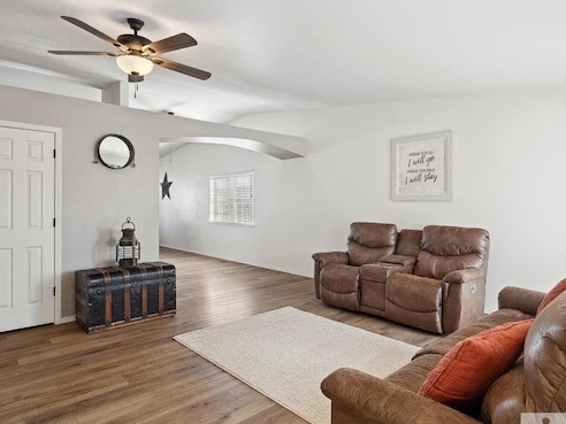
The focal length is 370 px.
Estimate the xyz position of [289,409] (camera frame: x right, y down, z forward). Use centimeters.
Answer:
(4, 125, 233)

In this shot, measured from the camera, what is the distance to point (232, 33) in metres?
3.17

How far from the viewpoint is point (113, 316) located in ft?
12.4

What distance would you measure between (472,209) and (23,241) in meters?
4.92

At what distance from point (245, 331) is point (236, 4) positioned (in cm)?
287

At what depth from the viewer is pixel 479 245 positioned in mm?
3981

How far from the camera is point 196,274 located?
656 centimetres

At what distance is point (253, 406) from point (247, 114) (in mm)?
5646

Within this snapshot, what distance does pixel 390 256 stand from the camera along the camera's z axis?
4525 mm

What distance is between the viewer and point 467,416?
3.95 feet

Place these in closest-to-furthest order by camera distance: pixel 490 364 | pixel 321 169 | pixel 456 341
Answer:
pixel 490 364, pixel 456 341, pixel 321 169

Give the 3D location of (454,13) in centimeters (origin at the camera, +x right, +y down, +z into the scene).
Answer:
(119, -138, 248)

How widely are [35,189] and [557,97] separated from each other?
544 cm

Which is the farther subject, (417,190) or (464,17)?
(417,190)

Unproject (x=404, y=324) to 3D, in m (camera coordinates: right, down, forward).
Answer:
(1.27, 1.18, 3.81)

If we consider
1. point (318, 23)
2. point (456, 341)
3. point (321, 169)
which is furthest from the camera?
point (321, 169)

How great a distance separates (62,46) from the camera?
3.71m

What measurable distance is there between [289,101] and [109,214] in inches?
119

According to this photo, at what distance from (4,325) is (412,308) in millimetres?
3997

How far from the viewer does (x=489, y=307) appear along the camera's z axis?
4309 millimetres

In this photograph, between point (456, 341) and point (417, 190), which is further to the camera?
point (417, 190)

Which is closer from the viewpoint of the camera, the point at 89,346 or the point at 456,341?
the point at 456,341

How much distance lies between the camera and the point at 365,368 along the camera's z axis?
287 centimetres
